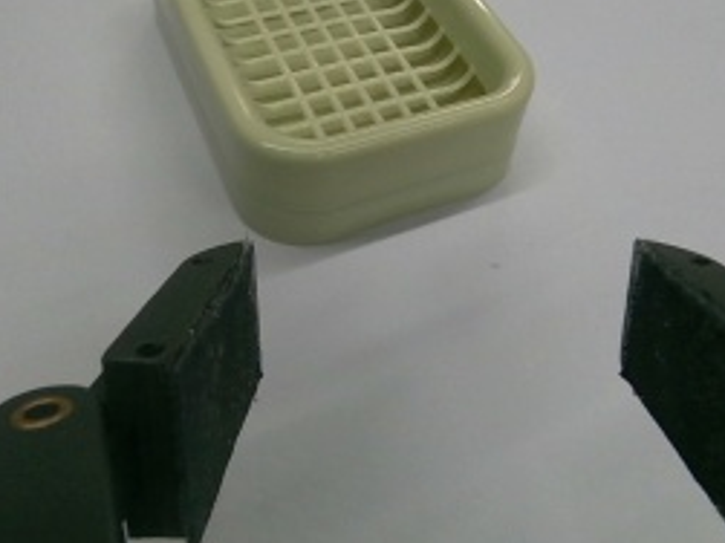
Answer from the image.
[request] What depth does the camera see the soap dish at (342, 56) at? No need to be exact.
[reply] 18cm.
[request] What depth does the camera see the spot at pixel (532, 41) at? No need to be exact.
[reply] 22cm.
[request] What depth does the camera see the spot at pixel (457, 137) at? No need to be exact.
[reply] 16cm.
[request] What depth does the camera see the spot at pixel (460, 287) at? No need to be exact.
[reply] 16cm.
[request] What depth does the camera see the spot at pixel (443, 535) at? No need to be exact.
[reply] 13cm.
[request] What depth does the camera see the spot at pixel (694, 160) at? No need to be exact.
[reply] 20cm.
